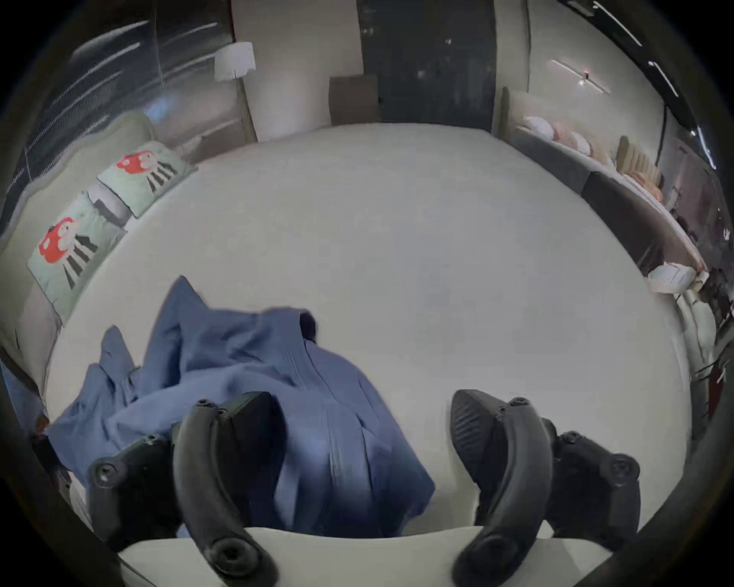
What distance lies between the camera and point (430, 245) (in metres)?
0.224

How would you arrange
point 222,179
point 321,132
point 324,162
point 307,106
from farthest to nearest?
point 307,106 → point 321,132 → point 222,179 → point 324,162

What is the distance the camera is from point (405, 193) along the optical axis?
0.304 meters

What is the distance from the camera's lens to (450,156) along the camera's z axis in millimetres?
436

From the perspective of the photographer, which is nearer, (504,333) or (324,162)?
(504,333)

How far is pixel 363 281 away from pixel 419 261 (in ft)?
0.198

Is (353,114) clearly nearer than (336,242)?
No

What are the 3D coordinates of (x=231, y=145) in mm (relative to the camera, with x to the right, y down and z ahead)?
(-1387, -1529, 1591)

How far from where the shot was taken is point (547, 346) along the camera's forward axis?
14.1 cm

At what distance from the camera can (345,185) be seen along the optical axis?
13.31 inches

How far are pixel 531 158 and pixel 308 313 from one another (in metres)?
2.376

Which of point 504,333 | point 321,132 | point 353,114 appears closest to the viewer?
point 504,333

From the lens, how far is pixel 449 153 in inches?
18.01

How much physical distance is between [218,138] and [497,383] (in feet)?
8.277

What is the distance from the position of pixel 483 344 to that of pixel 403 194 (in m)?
0.244

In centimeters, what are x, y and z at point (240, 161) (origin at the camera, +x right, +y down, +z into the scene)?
(-46.6, -49.2, 61.5)

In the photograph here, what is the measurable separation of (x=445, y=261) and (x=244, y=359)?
219 mm

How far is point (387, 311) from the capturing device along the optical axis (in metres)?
0.176

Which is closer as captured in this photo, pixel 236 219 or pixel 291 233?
pixel 291 233

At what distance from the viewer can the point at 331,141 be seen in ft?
1.952

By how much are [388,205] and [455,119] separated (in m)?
2.596

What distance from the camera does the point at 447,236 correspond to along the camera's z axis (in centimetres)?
23.3

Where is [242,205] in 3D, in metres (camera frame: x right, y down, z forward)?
(-0.232, -0.167, 0.339)
